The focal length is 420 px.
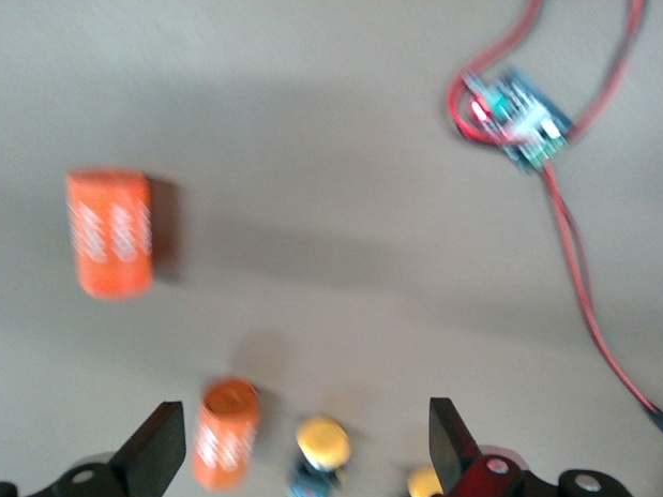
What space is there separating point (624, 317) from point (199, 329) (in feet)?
1.003

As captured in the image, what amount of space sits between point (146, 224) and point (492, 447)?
0.310 meters

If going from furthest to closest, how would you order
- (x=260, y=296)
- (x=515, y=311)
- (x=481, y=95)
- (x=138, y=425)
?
(x=138, y=425)
(x=260, y=296)
(x=515, y=311)
(x=481, y=95)

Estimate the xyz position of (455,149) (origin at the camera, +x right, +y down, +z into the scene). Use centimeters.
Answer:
(7.5, -5.9, 24.8)

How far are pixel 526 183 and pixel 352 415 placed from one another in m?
0.220

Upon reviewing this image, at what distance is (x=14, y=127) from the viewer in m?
0.302

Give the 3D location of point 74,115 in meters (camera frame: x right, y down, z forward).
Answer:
(-0.179, -0.093, 0.289)

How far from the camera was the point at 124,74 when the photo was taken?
0.272 meters

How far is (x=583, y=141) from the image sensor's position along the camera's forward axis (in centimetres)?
23.4

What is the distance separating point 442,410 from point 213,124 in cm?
22.3

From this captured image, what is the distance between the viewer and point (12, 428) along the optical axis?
16.79 inches

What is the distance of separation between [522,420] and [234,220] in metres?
0.259

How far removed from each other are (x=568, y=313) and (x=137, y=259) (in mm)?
295

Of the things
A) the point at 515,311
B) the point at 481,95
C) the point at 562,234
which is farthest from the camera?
the point at 515,311

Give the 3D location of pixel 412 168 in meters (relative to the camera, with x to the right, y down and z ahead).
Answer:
(0.050, -0.049, 0.257)

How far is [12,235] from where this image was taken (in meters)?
0.338

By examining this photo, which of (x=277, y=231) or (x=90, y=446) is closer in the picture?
(x=277, y=231)

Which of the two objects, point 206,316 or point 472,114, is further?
point 206,316

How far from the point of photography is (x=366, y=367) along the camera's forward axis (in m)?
0.317

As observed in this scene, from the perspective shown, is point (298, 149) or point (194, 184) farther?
point (194, 184)

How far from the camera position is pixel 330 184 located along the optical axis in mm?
271

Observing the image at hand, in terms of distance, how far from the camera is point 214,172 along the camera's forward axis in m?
0.284

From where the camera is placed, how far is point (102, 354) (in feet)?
1.199
